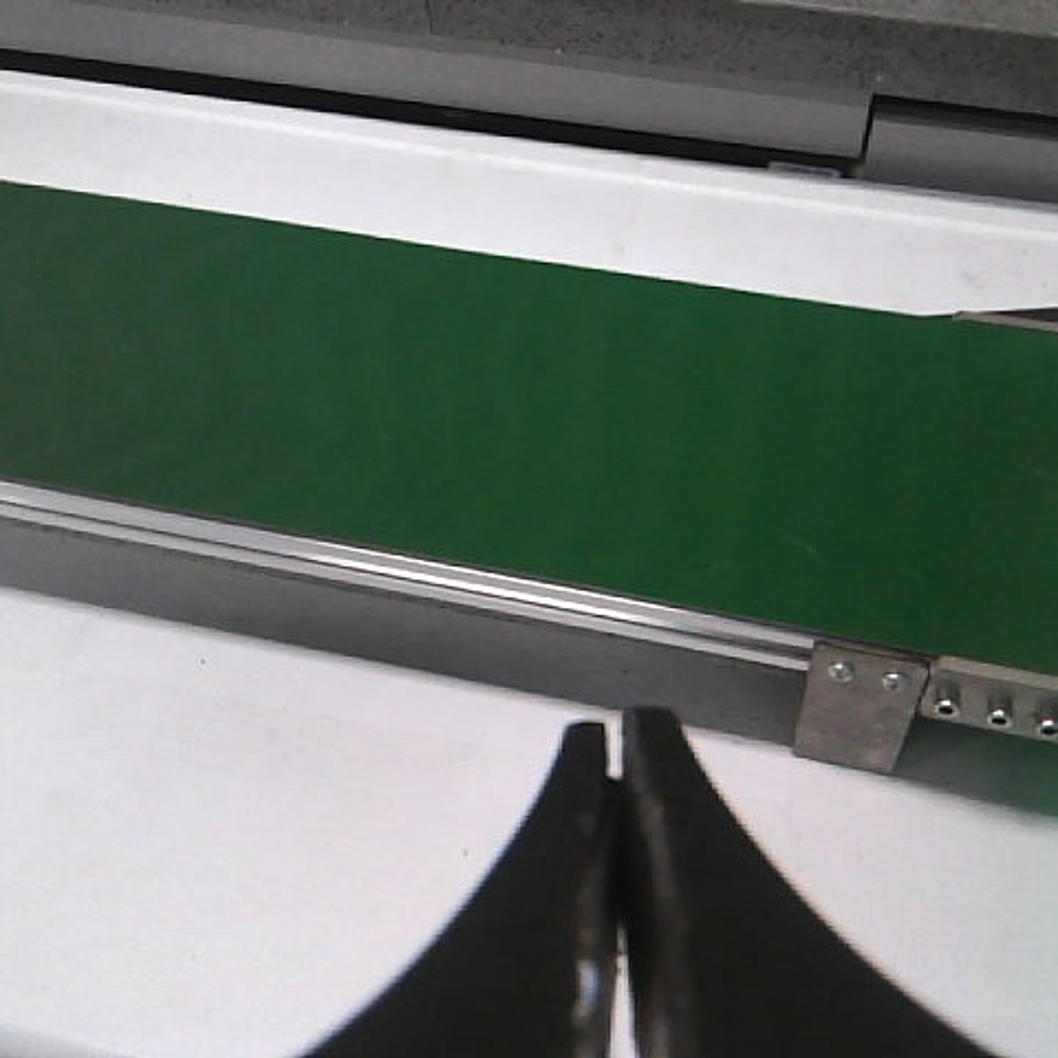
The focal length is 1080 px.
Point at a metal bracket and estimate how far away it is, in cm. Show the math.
Position in the image: (860, 693)
Opposite edges: (805, 695), (913, 717)
Apparent span = sqrt((913 - 805)**2 + (717 - 695)**2) = 110 px
Physical span ~ 3.3 cm
Distance = focal length * physical span / apparent span = 1080 * 3.3 / 110 = 32.4 cm
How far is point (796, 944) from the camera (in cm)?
7.1
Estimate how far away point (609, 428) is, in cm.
36.7
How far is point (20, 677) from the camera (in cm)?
38.5
